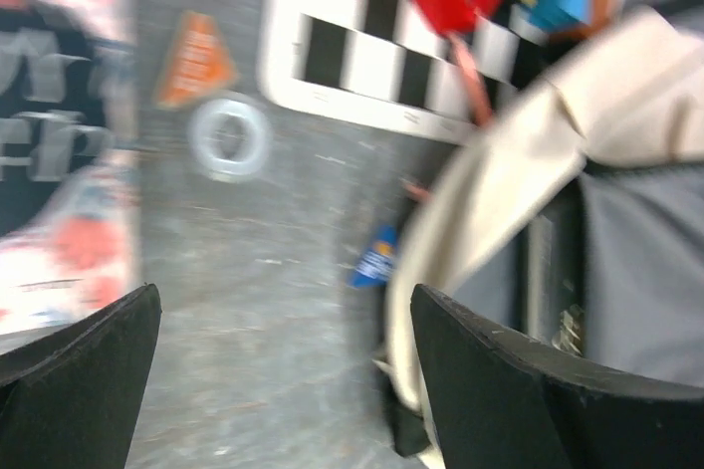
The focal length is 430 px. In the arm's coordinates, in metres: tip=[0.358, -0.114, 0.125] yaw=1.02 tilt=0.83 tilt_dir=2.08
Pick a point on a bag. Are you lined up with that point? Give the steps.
Bag: pixel (623, 121)
Spot straight below the gripper: (195, 242)
Offset right in the picture ≈ 0.318 m
Offset up in the picture ≈ 0.073 m
Picture right, in the arm's axes = (cos(yaw), sin(yaw)) = (cos(1.02), sin(1.02)) = (0.523, 0.852)
Picture up, in the arm's axes = (-sin(yaw), cos(yaw)) = (-0.852, 0.523)
Move = offset right × picture right + offset up × picture up = 0.318 × (0.523, 0.852) + 0.073 × (-0.852, 0.523) = (0.104, 0.309) m
Target = tip + move = (0.358, -0.114) + (0.104, 0.309) = (0.462, 0.195) m
Distance to move = √(0.104² + 0.309²) = 0.326 m
Lined up (within 0.02 m)? 0.326 ≥ 0.02, so no
